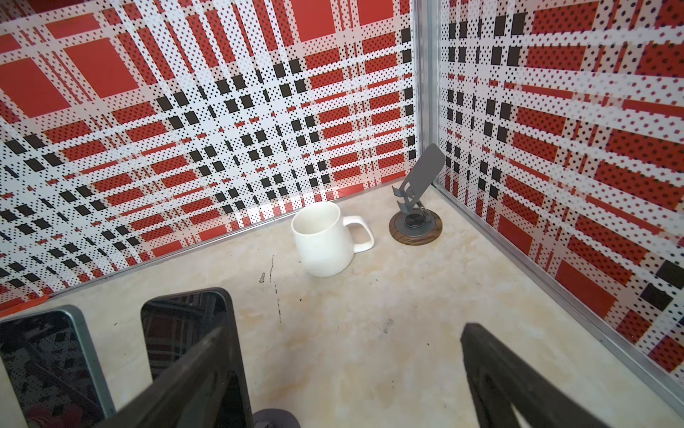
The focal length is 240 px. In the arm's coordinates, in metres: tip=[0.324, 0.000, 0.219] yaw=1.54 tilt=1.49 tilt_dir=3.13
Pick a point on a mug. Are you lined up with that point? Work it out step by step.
Mug: pixel (321, 241)
Where the gripper would land if lowered vertically: below the picture
Error right in the picture: about -0.061 m
Error up in the picture: about 0.224 m
Picture right, in the arm's axes = (cos(yaw), sin(yaw)) = (cos(1.54), sin(1.54)) = (0.031, 1.000)
Picture up, in the arm's axes = (-sin(yaw), cos(yaw)) = (-1.000, 0.031)
Move = error right * picture right + error up * picture up = -0.061 * (0.031, 1.000) + 0.224 * (-1.000, 0.031) = (-0.226, -0.054) m
Target = tip + move = (0.324, 0.000) + (-0.226, -0.054) = (0.098, -0.054) m
Length of the move = sqrt((-0.226)^2 + (-0.054)^2) = 0.232 m
Lined up (within 0.02 m)? 0.232 >= 0.02, so no
